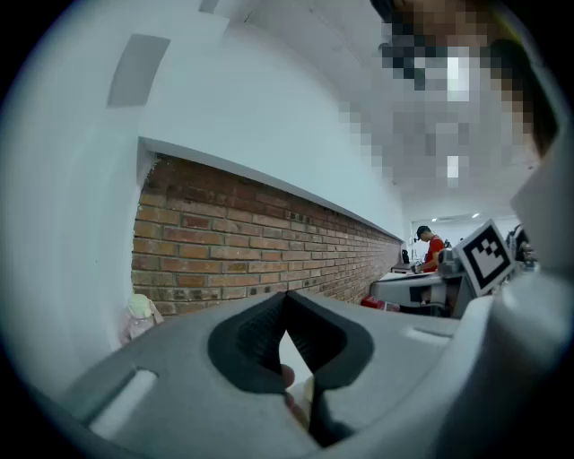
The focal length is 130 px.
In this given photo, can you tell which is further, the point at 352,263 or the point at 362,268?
the point at 362,268

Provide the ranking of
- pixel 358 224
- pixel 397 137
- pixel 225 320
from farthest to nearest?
pixel 397 137
pixel 358 224
pixel 225 320

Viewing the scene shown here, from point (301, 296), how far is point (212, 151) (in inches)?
19.60

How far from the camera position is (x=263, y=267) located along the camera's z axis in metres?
0.652

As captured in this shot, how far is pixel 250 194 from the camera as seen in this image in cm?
63.6

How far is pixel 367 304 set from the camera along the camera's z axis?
1.299 m

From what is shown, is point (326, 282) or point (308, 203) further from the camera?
point (326, 282)

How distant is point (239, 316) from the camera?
0.221 ft

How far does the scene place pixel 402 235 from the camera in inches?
120.82

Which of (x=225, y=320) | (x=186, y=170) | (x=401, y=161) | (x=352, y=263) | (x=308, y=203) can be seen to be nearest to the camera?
(x=225, y=320)

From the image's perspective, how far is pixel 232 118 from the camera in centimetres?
41.8

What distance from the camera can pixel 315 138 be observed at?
0.730 m

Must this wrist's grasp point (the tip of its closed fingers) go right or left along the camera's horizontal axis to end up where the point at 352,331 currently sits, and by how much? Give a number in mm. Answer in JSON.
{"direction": "right", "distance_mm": 23}

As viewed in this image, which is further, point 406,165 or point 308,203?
point 406,165

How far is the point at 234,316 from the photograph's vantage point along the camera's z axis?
6.6 centimetres

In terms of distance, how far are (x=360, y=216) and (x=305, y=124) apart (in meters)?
0.844

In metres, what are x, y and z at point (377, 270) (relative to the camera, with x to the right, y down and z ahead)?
(1.389, 0.649, 1.797)

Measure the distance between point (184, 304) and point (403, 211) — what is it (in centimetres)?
487.5

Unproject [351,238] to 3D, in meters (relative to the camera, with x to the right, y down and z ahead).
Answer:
(0.636, 0.107, 1.253)

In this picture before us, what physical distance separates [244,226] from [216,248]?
159 mm

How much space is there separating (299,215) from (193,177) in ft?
1.960

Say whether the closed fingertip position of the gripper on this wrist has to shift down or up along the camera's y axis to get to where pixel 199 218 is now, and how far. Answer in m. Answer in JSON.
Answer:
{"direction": "up", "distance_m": 0.093}

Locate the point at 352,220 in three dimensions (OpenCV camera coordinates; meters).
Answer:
(0.667, -0.082, 1.294)

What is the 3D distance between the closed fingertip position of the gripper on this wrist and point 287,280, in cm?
67.3

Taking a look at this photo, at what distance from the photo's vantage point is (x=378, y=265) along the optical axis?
6.140 ft

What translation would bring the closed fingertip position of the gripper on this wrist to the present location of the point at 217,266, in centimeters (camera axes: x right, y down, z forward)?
(-29.6, 10.9, 40.9)

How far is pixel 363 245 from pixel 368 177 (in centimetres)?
78.0
